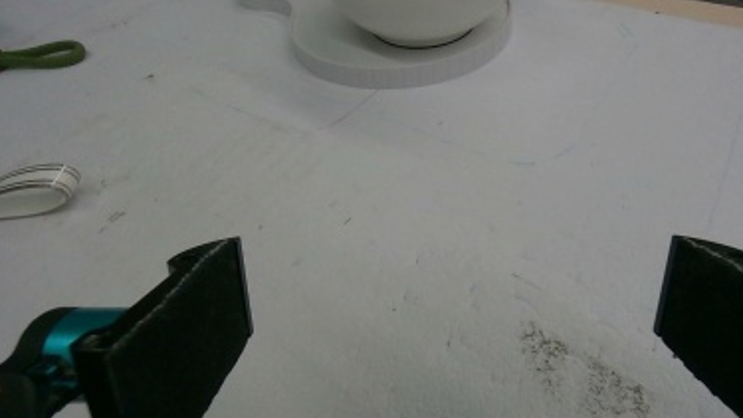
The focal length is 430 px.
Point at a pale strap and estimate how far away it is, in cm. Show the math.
Location: (30, 185)
Endpoints: (31, 165), (34, 214)
Size in pixels = sqrt((34 - 31)**2 + (214 - 165)**2) = 49 px
Physical size ~ 2.7 cm
Distance from the camera = focal length * physical size / size in pixels = 430 * 2.7 / 49 = 23.7 cm
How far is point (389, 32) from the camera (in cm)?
27.0
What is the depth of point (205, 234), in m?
0.216
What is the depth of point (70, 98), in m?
0.312
